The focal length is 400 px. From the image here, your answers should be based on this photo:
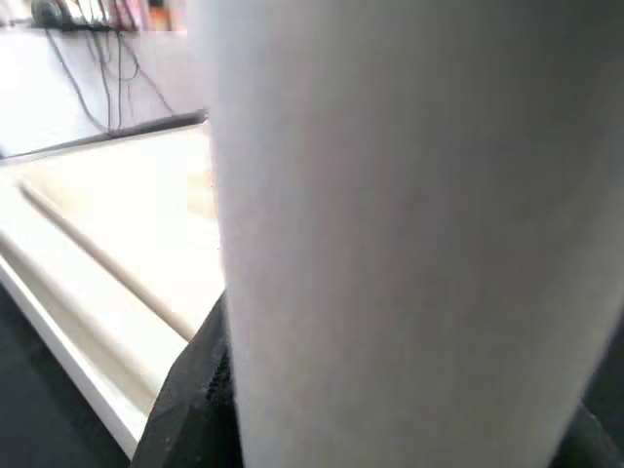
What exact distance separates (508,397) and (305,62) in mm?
54

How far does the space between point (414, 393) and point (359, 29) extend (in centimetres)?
4.8

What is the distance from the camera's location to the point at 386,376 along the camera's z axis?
0.182ft

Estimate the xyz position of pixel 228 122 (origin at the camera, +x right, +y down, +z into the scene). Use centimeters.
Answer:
(-1.3, -1.7, 6.1)

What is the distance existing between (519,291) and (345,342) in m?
0.024

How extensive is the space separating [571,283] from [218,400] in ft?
0.178

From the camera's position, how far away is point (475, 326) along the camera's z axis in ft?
0.170

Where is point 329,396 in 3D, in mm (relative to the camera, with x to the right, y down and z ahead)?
(2, 25, 59)

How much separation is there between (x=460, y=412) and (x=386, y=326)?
0.019 metres

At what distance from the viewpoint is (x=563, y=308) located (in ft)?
0.173

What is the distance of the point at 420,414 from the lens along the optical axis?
57 millimetres

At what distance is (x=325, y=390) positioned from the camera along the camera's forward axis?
0.059m

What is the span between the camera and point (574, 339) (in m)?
0.056

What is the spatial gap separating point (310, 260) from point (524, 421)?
4.1 cm

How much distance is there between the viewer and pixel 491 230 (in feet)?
0.158

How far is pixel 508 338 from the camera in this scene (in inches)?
2.08

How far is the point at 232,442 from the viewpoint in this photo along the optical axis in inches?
2.53

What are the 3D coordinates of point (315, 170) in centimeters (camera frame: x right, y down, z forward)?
(0.0, -0.8, 5.2)
